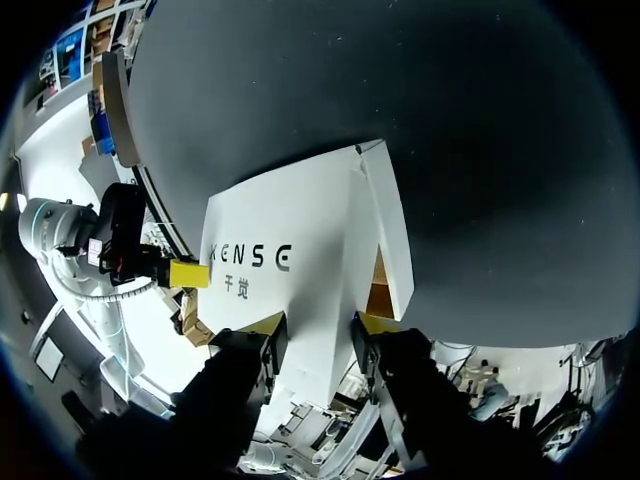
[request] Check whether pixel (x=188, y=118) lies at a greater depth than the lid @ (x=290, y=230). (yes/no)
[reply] yes
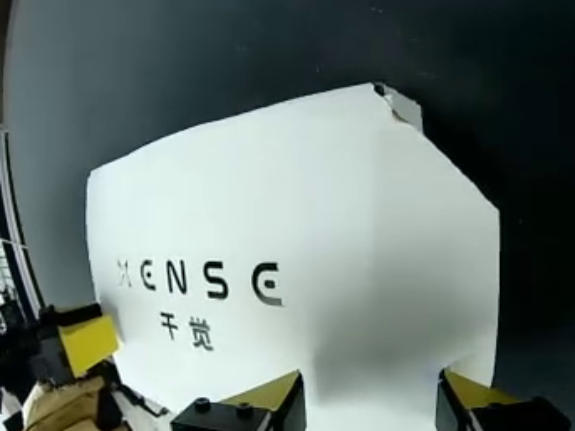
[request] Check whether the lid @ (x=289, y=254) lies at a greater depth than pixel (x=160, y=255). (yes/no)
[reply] no
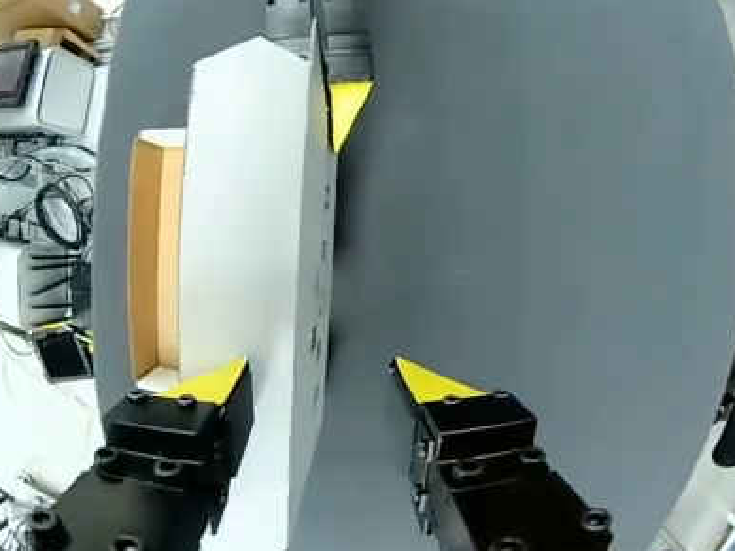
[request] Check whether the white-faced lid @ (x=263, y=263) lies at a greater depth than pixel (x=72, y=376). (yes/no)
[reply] no
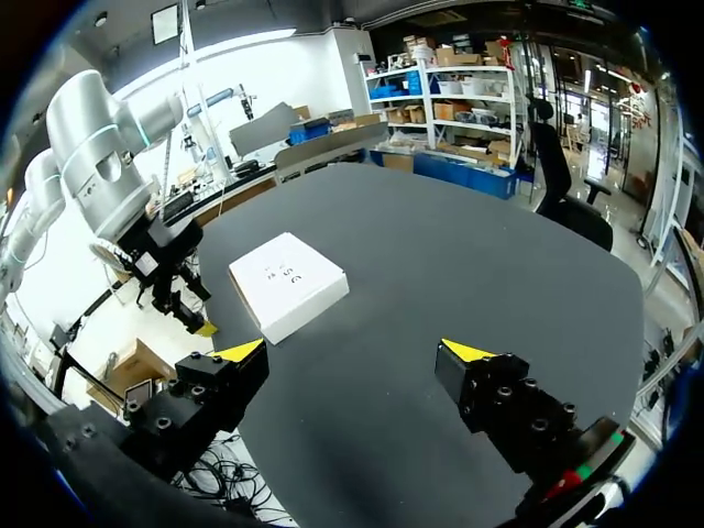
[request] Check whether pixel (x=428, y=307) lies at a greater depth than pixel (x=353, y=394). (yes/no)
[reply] yes
